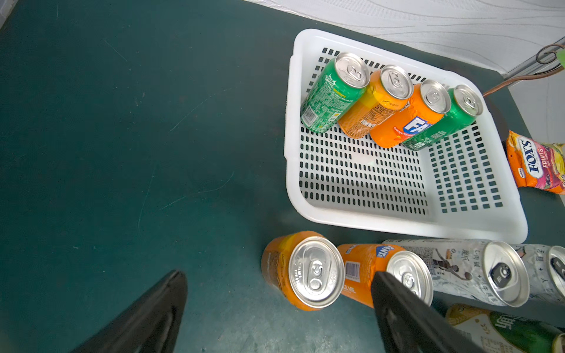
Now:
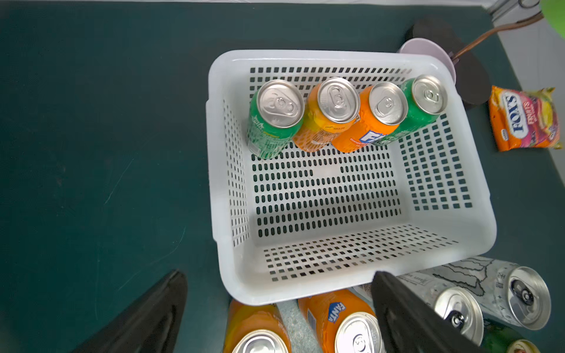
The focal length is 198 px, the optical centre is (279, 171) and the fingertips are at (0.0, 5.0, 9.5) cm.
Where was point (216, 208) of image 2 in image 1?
[291, 130]
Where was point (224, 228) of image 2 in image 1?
[295, 149]
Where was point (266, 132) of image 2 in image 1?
[336, 89]
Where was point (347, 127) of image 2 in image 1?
[399, 106]
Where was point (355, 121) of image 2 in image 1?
[406, 105]
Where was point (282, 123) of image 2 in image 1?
[352, 83]
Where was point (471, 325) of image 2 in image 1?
[518, 282]
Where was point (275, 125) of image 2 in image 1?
[347, 82]
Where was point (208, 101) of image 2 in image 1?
[293, 56]
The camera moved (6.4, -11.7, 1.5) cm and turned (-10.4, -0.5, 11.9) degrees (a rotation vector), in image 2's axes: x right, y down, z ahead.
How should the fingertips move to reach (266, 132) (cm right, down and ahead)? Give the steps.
Same point in image 1: (336, 89)
Lens distortion: small
With the camera's turn undone = (336, 89) rotated by (10.4, 0.5, -11.9) degrees = (320, 31)
Parallax in y = 31 - 132 = -101 px
Pixels from centre = 31 - 171 = -140 px
Depth = (focal length * move down - pixels from centre * move ahead) / parallax = (198 * (-11.7) - (-140) * 1.5) / (-101) = (-2316.6 - (-210)) / (-101) = -2106.6 / (-101) = 20.9 cm
Right of the camera ~ -1.3 cm
Down from the camera ~ -3.8 cm
From the fingertips = (right, down, depth) - fingertips = (-1.3, -3.8, 20.9) - (0.0, 5.0, 9.5) = (-1.3, -8.8, 11.4) cm
Would the fingertips close on that exact spot? no
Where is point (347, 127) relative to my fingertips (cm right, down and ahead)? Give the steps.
Same point in image 1: (399, 106)
Lens distortion: small
With the camera's turn undone = (399, 106) rotated by (10.4, 0.5, -11.9) degrees = (391, 36)
Parallax in y = 36 - 127 = -91 px
Pixels from centre = 36 - 171 = -135 px
Depth = (focal length * move down - pixels from centre * move ahead) / parallax = (198 * (-11.7) - (-135) * 1.5) / (-91) = (-2316.6 - (-202.5)) / (-91) = -2114.1 / (-91) = 23.2 cm
Right of the camera ~ 8.0 cm
Down from the camera ~ -4.8 cm
From the fingertips = (right, down, depth) - fingertips = (8.0, -4.8, 23.2) - (0.0, 5.0, 9.5) = (8.0, -9.8, 13.7) cm
Would the fingertips close on that exact spot? no
